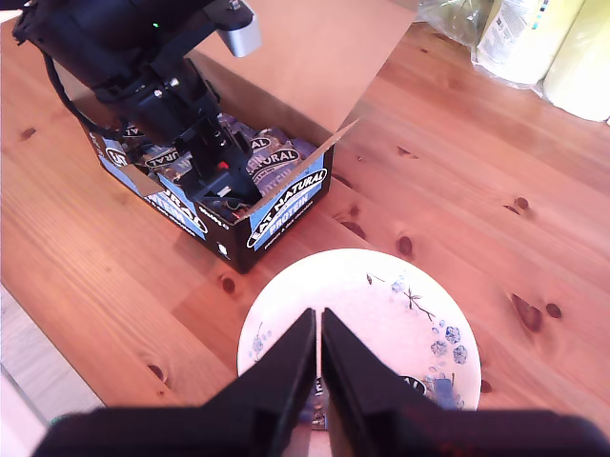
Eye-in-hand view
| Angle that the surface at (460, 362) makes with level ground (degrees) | 55 degrees |
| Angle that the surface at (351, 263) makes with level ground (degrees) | 51 degrees |
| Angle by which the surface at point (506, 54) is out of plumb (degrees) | 13 degrees |
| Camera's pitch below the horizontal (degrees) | 55 degrees |
